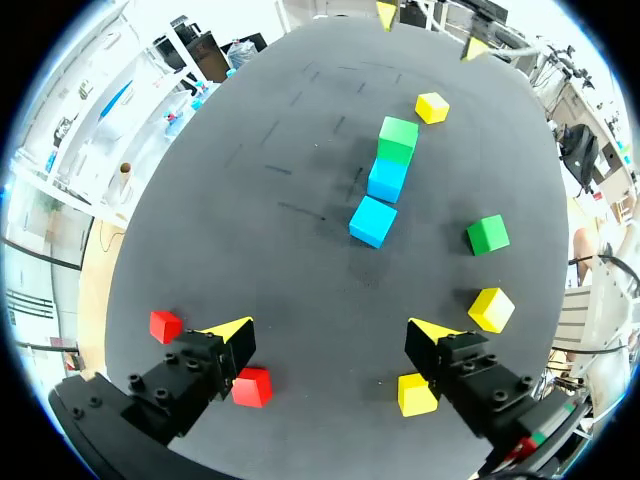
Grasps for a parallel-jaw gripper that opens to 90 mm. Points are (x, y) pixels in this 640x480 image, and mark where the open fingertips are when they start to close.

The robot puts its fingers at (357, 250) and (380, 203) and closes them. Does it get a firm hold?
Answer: Yes

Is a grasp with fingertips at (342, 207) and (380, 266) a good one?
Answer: Yes

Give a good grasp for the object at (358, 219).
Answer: [[346, 214], [397, 240]]

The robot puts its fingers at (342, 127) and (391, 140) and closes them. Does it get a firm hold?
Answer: No

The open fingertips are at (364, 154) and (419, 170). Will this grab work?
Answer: Yes

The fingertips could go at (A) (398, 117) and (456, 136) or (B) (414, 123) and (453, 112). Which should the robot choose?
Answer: B

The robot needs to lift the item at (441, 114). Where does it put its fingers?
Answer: [[402, 103], [457, 123]]

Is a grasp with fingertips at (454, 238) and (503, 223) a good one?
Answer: Yes

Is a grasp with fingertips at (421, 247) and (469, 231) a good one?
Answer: No

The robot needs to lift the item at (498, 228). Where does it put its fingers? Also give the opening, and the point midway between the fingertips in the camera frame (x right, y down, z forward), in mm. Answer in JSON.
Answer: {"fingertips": [[476, 265], [486, 213]], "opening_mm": 59, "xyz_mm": [154, -6, 171]}

